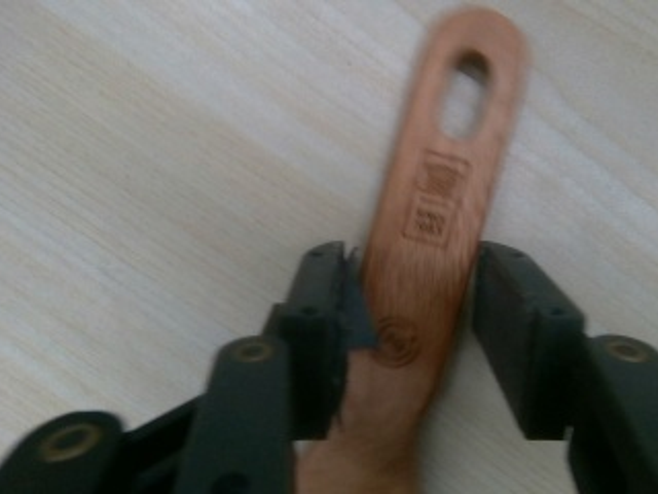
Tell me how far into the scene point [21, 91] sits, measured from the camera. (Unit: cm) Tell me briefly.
12.2cm or so.
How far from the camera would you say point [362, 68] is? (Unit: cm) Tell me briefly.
About 11.0cm.
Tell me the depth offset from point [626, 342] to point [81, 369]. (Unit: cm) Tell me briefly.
Estimated 6.4cm.
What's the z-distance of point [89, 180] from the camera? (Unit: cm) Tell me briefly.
Looks like 12.2cm.
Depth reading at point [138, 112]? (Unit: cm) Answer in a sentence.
It's 11.8cm away.
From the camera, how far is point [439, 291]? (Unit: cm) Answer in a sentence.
I'd estimate 9.7cm.
